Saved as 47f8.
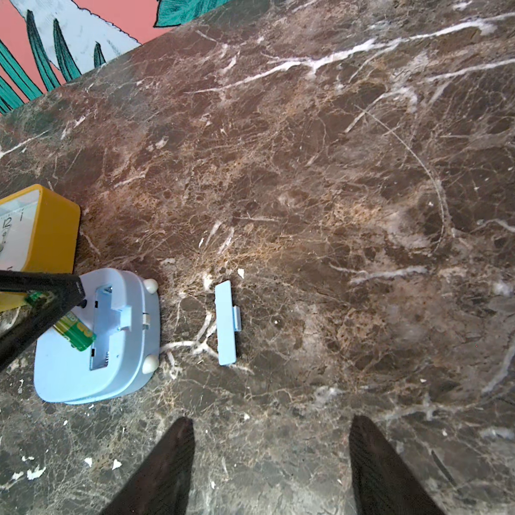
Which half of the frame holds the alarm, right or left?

Left

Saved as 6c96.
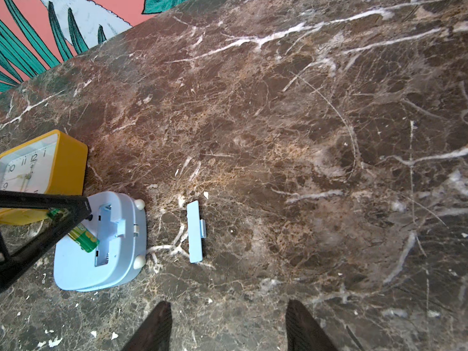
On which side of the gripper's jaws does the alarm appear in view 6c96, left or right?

Left

